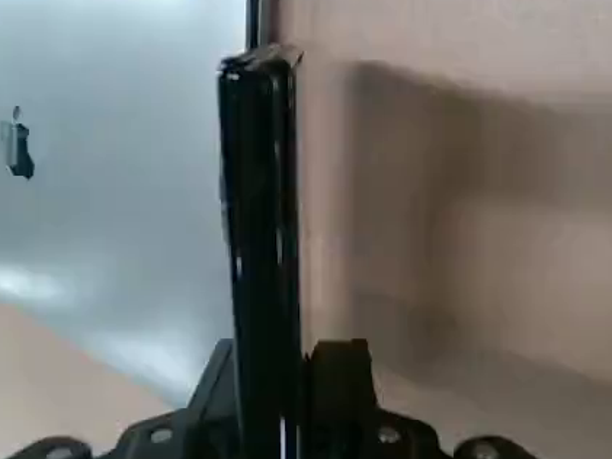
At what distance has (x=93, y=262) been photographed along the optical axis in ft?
0.88

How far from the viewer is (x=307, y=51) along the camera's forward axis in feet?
0.58

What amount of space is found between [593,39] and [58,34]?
0.684 ft

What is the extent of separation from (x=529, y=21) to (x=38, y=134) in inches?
8.87

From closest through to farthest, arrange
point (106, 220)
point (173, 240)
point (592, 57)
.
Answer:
point (592, 57) → point (173, 240) → point (106, 220)

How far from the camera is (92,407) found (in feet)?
1.05

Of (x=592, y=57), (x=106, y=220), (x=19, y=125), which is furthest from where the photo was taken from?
(x=19, y=125)

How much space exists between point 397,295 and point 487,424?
4.8 centimetres

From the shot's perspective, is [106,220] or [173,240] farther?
[106,220]

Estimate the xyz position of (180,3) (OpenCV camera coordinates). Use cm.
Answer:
(-4.3, -7.8, 19.1)

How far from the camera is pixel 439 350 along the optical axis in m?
0.18

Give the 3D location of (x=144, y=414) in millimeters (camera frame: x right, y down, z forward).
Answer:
(-80, 92, 290)

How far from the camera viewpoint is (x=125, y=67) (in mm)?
217

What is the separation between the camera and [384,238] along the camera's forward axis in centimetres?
17.8

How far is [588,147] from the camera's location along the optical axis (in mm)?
135

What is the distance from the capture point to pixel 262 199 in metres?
0.09

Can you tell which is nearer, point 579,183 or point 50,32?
point 579,183

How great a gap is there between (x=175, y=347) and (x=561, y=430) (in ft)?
0.52

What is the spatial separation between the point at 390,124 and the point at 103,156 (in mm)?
134

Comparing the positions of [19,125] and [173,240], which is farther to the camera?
[19,125]

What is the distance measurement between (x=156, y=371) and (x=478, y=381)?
153 mm

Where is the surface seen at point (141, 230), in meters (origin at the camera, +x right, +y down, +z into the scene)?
(-0.069, 0.000, 0.240)

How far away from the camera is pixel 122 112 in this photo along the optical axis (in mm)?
225
